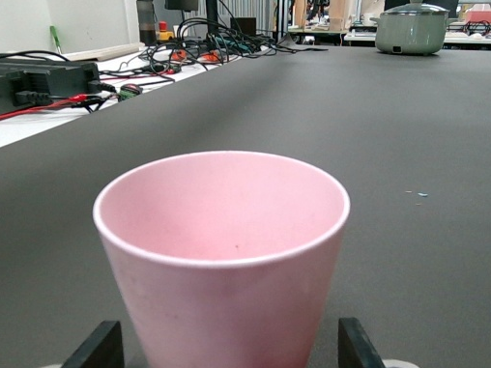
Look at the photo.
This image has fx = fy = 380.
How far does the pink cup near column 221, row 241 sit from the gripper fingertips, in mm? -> roughly 48 millimeters
